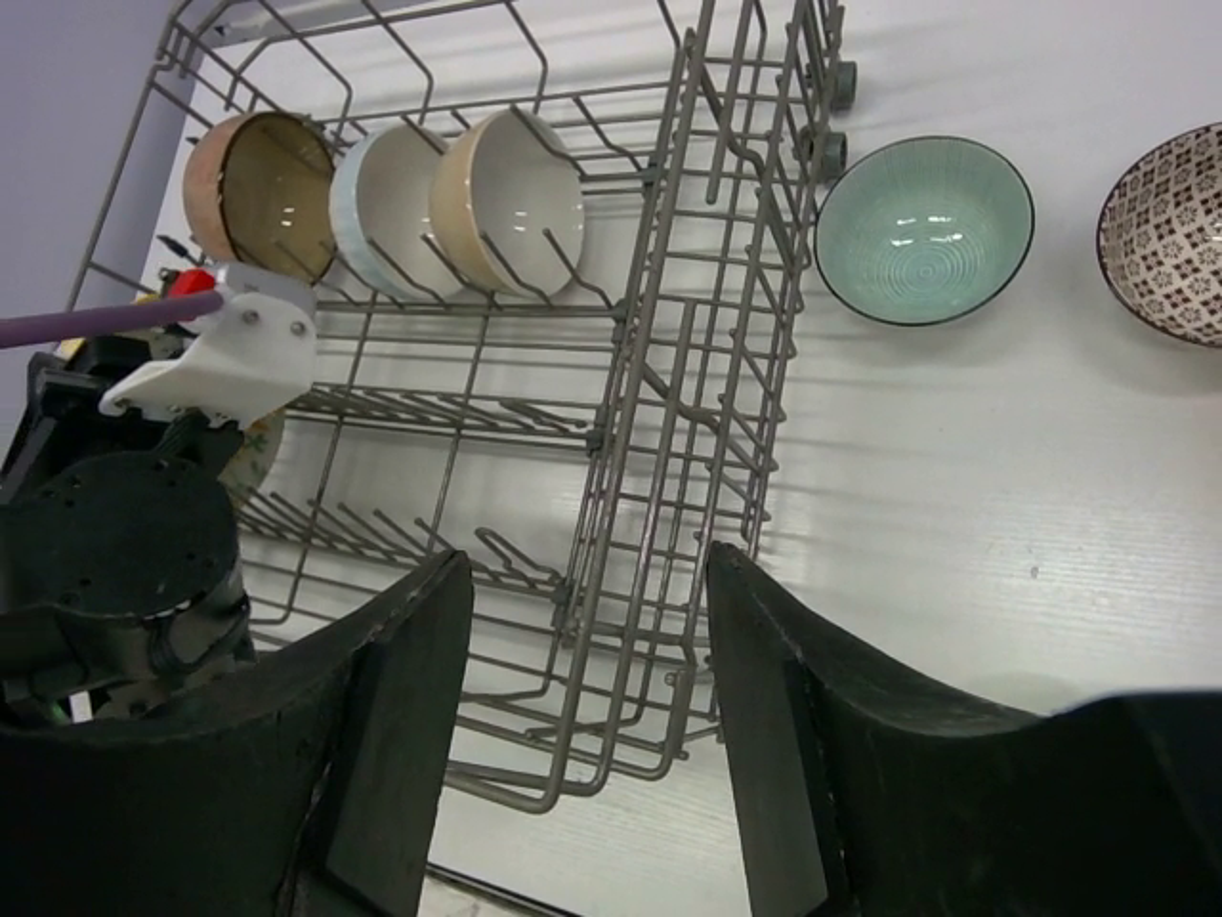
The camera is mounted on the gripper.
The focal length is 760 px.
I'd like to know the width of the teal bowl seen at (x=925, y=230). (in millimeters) roughly 114 millimeters
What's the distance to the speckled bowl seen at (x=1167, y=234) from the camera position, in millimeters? Somewhere near 395 millimeters.
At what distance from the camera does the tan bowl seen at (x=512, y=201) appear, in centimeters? It's 48.6 centimeters away.
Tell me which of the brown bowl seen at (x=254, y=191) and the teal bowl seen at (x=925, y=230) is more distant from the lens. The brown bowl.
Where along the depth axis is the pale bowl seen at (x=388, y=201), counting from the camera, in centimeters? Roughly 49.9 centimeters from the viewpoint.
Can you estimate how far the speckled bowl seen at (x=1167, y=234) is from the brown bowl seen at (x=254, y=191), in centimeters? That's roughly 59.3 centimeters.
